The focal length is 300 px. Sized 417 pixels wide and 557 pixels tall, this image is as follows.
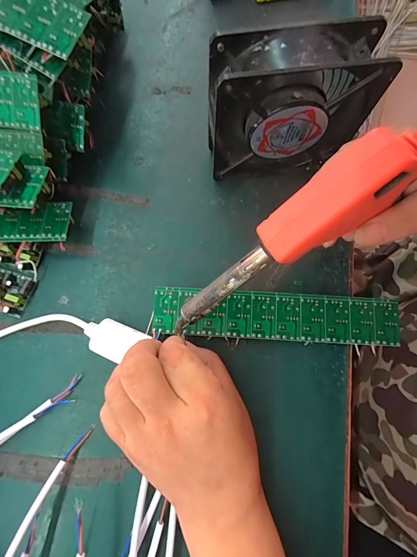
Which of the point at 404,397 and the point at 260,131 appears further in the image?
the point at 404,397

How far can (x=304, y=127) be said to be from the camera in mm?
227

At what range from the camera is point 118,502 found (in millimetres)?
239

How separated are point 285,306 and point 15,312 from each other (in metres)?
0.234

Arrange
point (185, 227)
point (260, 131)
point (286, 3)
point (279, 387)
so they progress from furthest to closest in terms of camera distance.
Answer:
point (286, 3), point (185, 227), point (279, 387), point (260, 131)

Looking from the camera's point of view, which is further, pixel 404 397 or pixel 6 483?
pixel 404 397

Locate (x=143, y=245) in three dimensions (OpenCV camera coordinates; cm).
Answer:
(-6.1, -3.2, 27.7)

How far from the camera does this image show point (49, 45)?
7.51 inches

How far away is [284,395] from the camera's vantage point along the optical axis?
9.93 inches

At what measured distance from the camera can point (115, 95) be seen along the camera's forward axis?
0.312 metres

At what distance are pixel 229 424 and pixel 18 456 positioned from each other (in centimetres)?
17.9

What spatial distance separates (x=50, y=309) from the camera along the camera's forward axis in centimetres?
26.3

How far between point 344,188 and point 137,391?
159mm

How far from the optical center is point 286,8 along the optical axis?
0.346 meters

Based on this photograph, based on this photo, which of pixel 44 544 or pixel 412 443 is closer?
pixel 44 544

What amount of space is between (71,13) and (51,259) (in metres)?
0.190

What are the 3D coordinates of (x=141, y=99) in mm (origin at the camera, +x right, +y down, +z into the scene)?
(-73, -197, 313)

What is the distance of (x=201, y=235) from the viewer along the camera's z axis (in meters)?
0.282

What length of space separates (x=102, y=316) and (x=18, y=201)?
0.367ft

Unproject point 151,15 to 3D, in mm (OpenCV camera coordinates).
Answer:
(-68, -316, 338)

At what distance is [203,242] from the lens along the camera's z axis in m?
0.281

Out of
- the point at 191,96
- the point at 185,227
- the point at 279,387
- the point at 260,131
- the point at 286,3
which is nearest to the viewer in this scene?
the point at 260,131

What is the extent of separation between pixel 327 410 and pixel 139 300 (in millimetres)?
183
